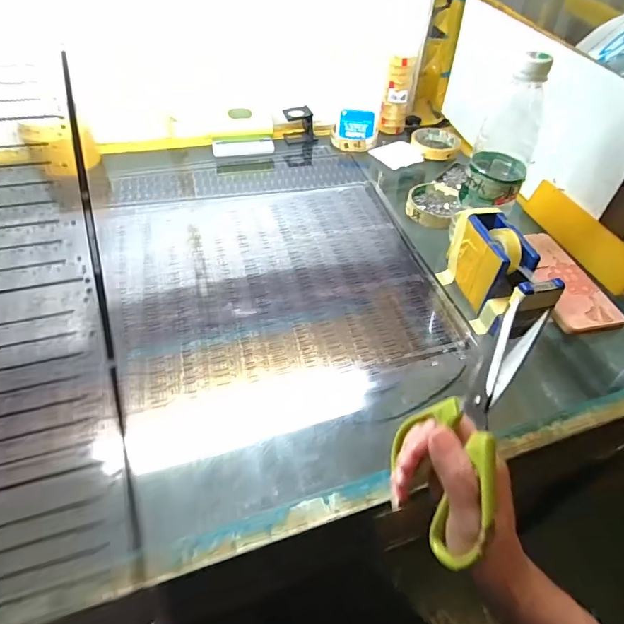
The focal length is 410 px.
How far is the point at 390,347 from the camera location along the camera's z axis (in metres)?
0.422

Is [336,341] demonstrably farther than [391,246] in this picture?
No

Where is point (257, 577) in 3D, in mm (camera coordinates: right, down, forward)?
(-55, 274, 451)

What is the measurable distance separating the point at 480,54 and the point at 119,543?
80.9 centimetres

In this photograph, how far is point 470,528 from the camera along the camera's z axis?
0.240 m

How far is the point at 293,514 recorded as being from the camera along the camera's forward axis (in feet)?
1.048

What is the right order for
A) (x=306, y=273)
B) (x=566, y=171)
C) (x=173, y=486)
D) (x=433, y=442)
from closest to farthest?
(x=433, y=442) < (x=173, y=486) < (x=306, y=273) < (x=566, y=171)

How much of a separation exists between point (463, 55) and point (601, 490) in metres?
0.732

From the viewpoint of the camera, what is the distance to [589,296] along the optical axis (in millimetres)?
463

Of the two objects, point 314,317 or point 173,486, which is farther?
point 314,317

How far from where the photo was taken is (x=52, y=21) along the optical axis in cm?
67.3

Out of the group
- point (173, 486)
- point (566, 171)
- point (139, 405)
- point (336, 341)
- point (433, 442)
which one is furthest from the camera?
point (566, 171)

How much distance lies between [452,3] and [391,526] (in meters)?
0.821

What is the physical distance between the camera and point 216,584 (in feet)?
1.447

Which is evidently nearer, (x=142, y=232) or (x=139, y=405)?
(x=139, y=405)

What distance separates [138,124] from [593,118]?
2.460 ft

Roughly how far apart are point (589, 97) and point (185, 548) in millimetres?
629

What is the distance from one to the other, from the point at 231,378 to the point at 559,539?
562 mm

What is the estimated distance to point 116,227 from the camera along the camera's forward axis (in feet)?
1.758

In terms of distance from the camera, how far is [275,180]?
0.632m

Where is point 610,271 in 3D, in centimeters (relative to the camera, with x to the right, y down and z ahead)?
(37.5, -5.1, 49.5)

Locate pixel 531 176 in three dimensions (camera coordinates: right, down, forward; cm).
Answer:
(33.5, -20.8, 60.4)

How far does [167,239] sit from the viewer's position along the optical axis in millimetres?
524
